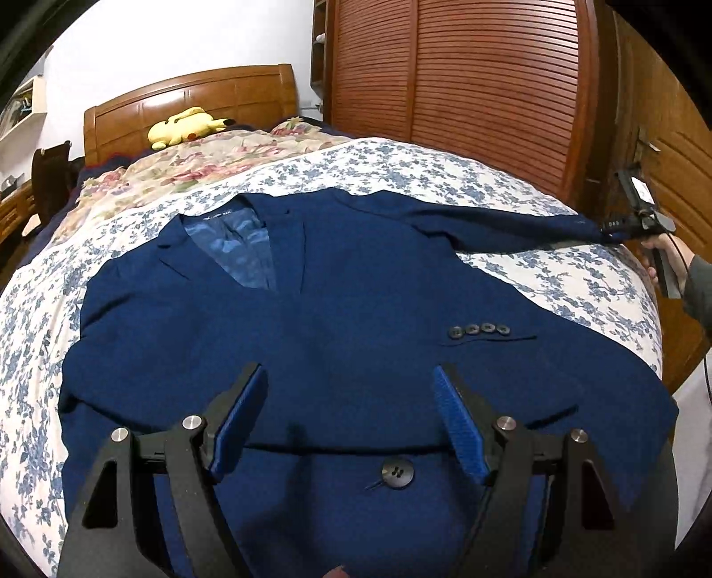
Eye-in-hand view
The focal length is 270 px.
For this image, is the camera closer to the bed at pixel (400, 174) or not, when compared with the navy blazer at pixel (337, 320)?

No.

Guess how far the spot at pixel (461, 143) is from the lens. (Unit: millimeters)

747 millimeters.

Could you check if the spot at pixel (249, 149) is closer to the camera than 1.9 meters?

Yes.

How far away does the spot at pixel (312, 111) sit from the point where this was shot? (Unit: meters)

1.594 meters.

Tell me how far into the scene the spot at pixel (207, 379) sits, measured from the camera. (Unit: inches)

6.8 inches.

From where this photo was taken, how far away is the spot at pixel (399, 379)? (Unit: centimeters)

17.4 centimeters.

